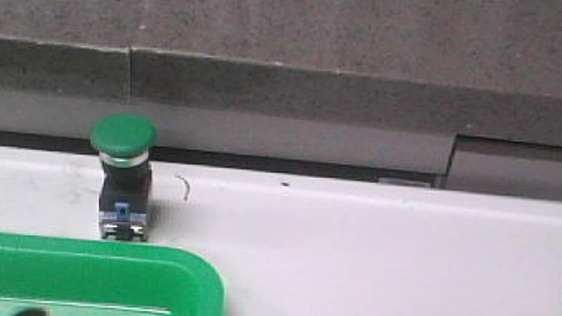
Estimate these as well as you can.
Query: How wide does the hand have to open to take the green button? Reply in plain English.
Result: Around 0.036 m across.
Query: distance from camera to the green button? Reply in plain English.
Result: Its depth is about 0.482 m.
